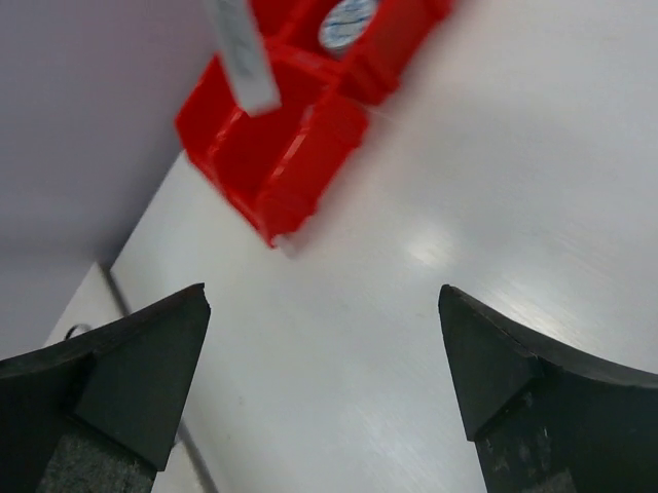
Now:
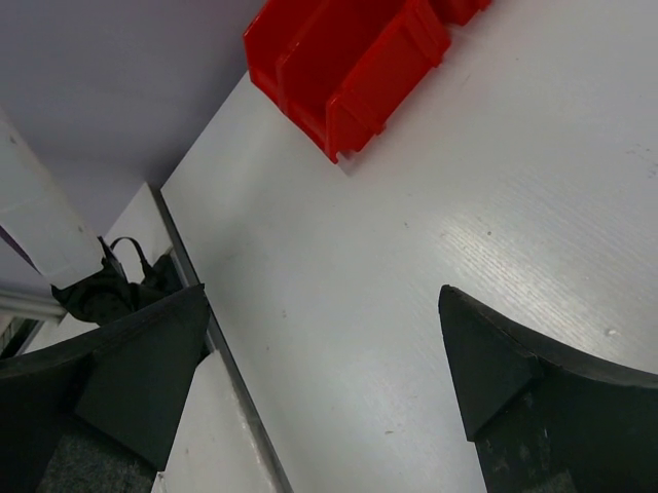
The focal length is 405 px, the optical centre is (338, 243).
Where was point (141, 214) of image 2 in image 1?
[92, 296]
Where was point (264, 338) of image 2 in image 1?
[224, 426]
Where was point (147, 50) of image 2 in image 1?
[79, 138]
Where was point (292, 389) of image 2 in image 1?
[255, 479]
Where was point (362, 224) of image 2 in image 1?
[305, 306]
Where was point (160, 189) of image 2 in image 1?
[110, 269]
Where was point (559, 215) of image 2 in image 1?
[477, 296]
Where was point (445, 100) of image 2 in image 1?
[369, 180]
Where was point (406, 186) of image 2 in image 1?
[341, 267]
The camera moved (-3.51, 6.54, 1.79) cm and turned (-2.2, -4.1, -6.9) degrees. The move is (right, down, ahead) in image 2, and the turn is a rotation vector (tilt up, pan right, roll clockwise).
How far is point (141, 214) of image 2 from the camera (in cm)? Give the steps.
Match in image 1: (92, 296)
Lens distortion: small
Corrected for the turn = (92, 296) rotated by (2.2, 4.1, 6.9) degrees = (127, 252)
Disparity in y = 252 - 214 = 38 px
Pixels from centre = 252 - 243 = 9 px
Depth = (focal length * move down - pixels from centre * move ahead) / disparity = (405 * 6.54 - 9 * 1.79) / 38 = (2648.7 - 16.11) / 38 = 2632.59 / 38 = 69.3 cm
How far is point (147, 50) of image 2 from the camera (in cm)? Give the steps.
Match in image 1: (79, 138)
Lens distortion: small
Corrected for the turn = (79, 138) rotated by (2.2, 4.1, 6.9) degrees = (130, 98)
Disparity in y = 98 - 50 = 48 px
Pixels from centre = 98 - 243 = -145 px
Depth = (focal length * move down - pixels from centre * move ahead) / disparity = (405 * 6.54 - (-145) * 1.79) / 48 = (2648.7 - (-259.55)) / 48 = 2908.25 / 48 = 60.6 cm
